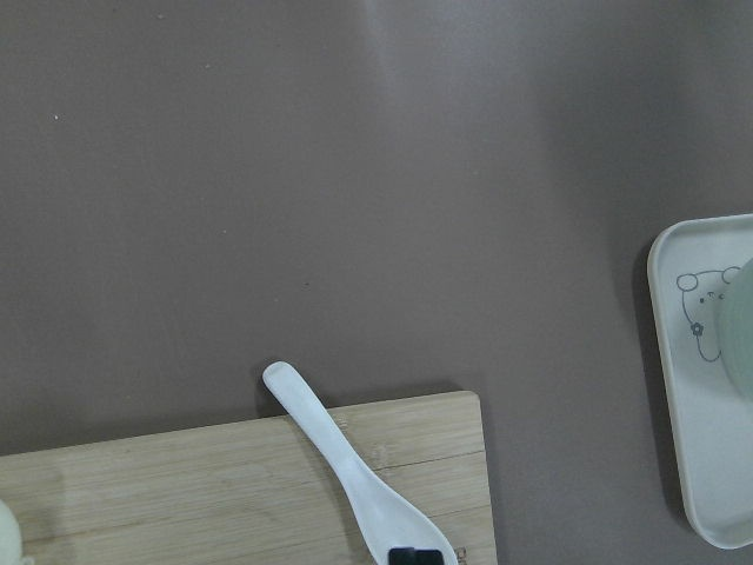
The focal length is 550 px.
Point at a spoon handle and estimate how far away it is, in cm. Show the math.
Pixel: (288, 387)
Endpoints: (271, 365), (350, 466)
Size in pixels = sqrt((350 - 271)^2 + (466 - 365)^2) = 128 px
Actual size: about 6.7 cm
Distance = focal length * actual size / size in pixels = 550 * 6.7 / 128 = 28.8 cm
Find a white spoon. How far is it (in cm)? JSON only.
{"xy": [391, 523], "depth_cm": 25.8}
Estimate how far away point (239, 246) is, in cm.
30.0
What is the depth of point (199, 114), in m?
0.299
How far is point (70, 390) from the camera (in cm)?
27.2
